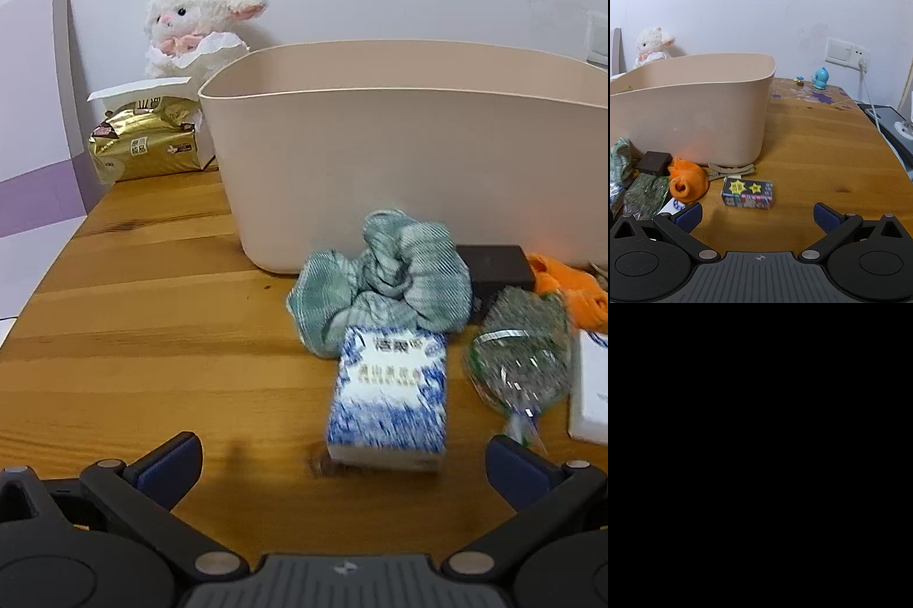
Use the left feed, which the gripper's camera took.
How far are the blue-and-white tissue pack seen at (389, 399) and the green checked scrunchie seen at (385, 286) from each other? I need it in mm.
Roughly 65 mm in a straight line.

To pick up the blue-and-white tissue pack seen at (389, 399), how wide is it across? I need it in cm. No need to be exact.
I'd say 5 cm.

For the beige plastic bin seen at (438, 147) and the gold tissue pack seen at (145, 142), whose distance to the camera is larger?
The farther one is the gold tissue pack.

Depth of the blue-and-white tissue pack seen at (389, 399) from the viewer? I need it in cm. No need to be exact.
17 cm, roughly.

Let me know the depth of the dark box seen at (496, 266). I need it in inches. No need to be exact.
9 in or so.

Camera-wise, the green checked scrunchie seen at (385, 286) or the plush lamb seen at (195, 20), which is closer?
The green checked scrunchie is the nearer one.

